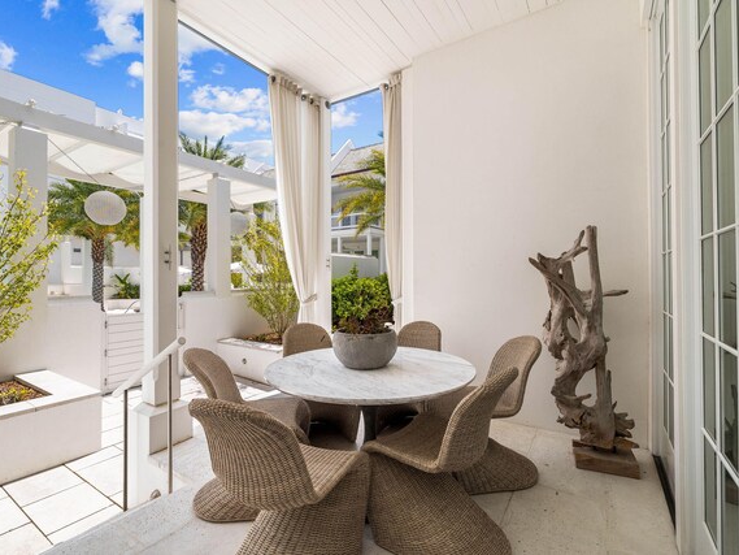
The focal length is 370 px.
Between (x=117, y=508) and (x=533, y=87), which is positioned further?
(x=533, y=87)

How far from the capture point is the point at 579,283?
279 cm

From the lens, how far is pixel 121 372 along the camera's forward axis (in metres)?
4.82

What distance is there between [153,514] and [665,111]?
3633mm

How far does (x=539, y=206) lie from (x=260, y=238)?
425 centimetres

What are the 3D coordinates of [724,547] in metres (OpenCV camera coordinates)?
(1.21, 0.92, 1.25)

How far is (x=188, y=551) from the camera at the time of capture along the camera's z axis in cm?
162

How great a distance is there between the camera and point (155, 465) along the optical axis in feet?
8.18

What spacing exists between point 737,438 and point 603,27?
2875mm

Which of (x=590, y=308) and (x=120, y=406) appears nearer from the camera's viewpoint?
(x=590, y=308)

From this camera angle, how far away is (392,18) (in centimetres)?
313

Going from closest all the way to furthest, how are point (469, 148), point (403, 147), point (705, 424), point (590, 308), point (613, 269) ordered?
point (705, 424)
point (590, 308)
point (613, 269)
point (469, 148)
point (403, 147)

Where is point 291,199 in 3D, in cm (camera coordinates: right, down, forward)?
(-90, -90, 423)

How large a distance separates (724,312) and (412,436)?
1344 millimetres

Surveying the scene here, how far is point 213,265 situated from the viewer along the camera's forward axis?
5796 millimetres

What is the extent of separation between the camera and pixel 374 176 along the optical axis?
27.9 feet

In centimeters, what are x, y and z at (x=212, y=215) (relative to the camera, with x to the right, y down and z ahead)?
(-253, -100, 587)

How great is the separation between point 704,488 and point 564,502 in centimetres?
68

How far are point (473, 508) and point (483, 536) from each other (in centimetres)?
12

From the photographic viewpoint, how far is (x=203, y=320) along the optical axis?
5.40m

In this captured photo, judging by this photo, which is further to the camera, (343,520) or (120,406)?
(120,406)

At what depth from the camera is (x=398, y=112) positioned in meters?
3.99

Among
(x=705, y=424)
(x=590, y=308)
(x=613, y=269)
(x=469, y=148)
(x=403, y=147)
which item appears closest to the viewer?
(x=705, y=424)
